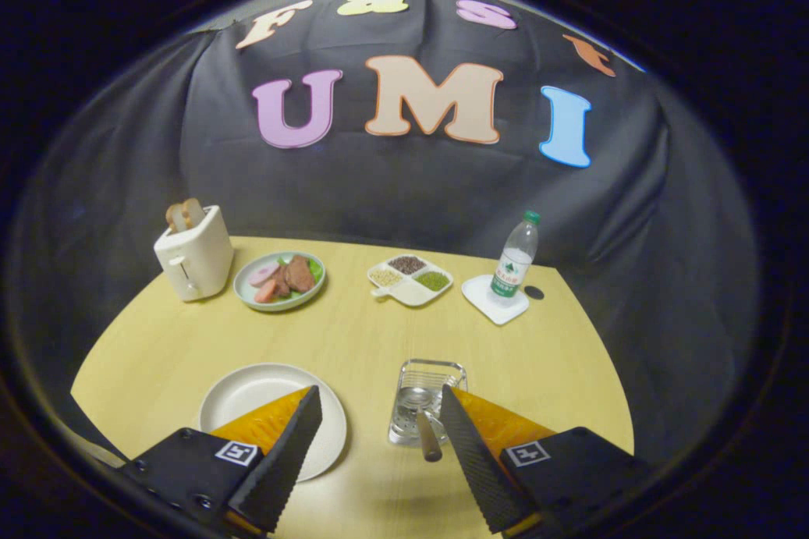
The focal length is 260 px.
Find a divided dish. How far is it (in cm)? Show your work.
Location: (409, 281)
Edges: (371, 268), (445, 291)
Span in the image = sqrt((445 - 371)^2 + (291 - 268)^2) = 77 px
Real span ≈ 17.4 cm
Depth = focal length * real span / span in the image = 260 * 17.4 / 77 = 58.8 cm
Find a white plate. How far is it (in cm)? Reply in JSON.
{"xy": [253, 398], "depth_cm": 30.3}
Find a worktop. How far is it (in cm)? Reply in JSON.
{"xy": [354, 328], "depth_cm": 44.9}
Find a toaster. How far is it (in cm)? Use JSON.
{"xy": [193, 253], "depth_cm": 40.2}
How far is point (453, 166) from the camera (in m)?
0.56
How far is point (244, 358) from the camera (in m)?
0.37
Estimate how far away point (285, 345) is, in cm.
40.5
